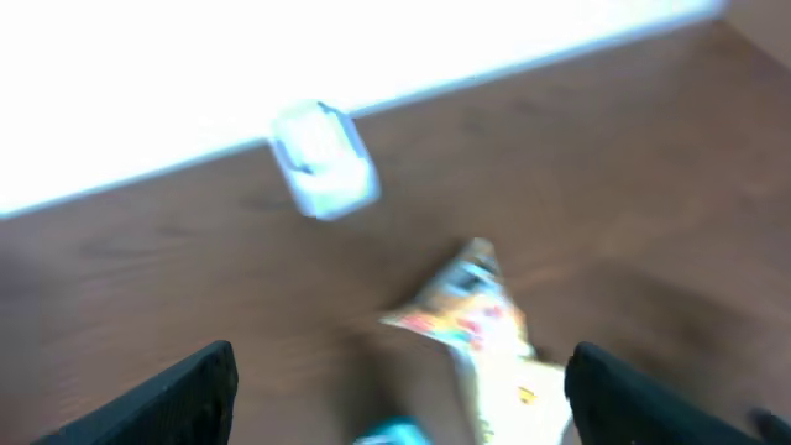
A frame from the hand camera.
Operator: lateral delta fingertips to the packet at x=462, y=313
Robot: right by 62 mm
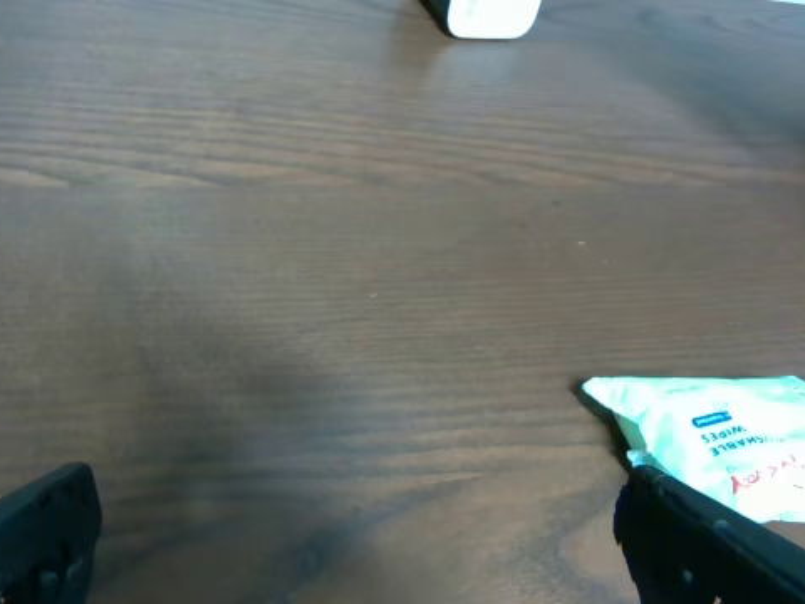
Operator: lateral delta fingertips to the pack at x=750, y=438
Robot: right by 166 mm
